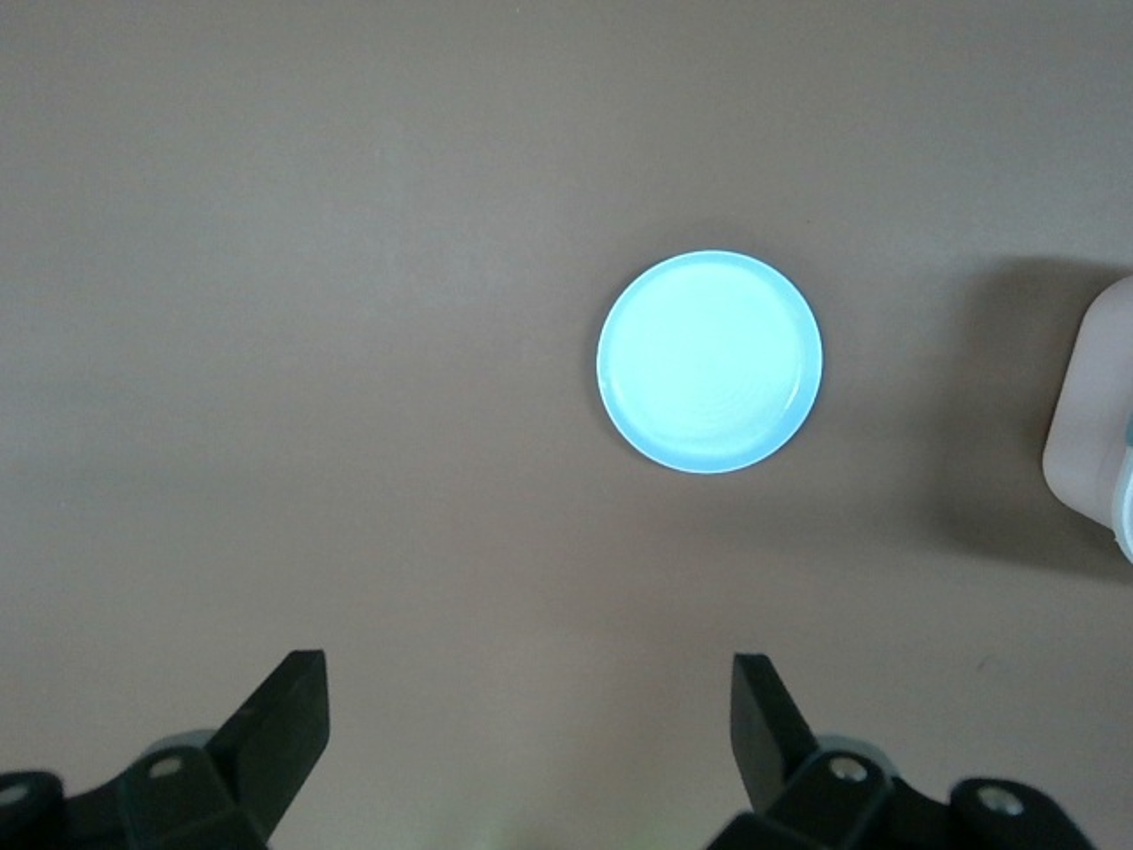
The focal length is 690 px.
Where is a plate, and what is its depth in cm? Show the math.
Pixel: (710, 344)
Endpoints: (597, 363), (822, 363)
Size in pixels = 822 - 597 = 225 px
Real size ≈ 18.7 cm
Depth = focal length × real size / size in pixels = 690 × 18.7 / 225 = 57.3 cm
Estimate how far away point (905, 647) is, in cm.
61.7
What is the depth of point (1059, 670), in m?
0.61
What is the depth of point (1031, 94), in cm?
53.5
